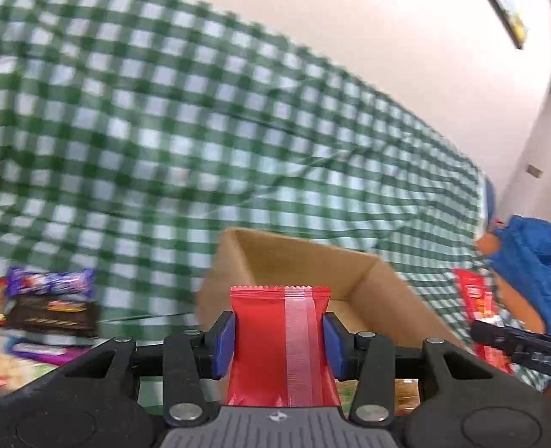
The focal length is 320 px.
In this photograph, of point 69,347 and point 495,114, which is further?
point 495,114

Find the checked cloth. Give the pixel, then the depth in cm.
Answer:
[204,129], 55.7 cm

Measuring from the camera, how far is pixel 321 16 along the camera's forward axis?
0.699 metres

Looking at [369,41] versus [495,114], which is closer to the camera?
[369,41]

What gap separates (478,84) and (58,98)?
148.9 cm

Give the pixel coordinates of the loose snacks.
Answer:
(41, 307)

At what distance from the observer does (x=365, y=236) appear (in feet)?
2.253

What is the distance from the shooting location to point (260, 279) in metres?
0.451

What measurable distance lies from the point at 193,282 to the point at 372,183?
523mm

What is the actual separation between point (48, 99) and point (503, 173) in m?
2.147

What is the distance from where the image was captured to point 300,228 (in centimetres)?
65.5

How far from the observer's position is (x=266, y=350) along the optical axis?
0.126 m

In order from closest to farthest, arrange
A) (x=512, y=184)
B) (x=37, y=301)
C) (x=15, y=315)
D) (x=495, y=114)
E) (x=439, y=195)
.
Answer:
(x=15, y=315) < (x=37, y=301) < (x=439, y=195) < (x=495, y=114) < (x=512, y=184)

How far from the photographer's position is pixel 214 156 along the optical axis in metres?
0.574

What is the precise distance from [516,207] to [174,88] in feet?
10.395

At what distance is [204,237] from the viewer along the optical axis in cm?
56.0

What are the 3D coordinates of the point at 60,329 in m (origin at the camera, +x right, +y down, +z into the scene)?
(-0.238, 0.111, 0.277)

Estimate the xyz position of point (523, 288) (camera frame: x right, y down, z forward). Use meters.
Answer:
(0.956, 0.233, 0.931)

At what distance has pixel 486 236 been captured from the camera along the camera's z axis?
1182 millimetres
